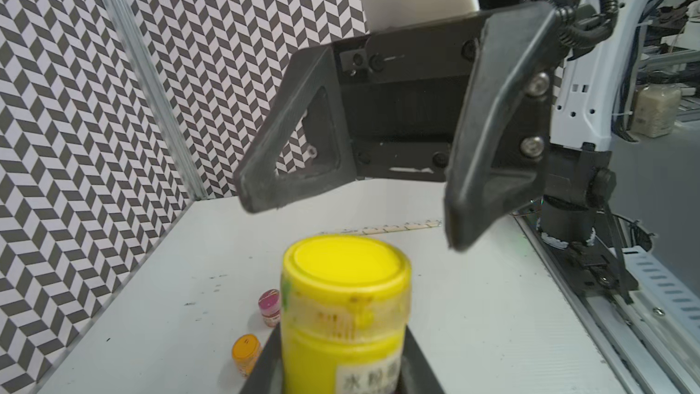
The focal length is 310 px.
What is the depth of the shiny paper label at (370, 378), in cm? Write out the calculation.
Physical span ≈ 1.4 cm
Opposite edges: (335, 378), (398, 378)
Span in pixels = 398 - 335 = 63 px
Distance = focal length · physical span / span in pixels = 310 · 1.4 / 63 = 6.9 cm
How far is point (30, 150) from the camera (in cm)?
46.5
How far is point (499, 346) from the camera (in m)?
0.35
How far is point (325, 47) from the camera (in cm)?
14.9
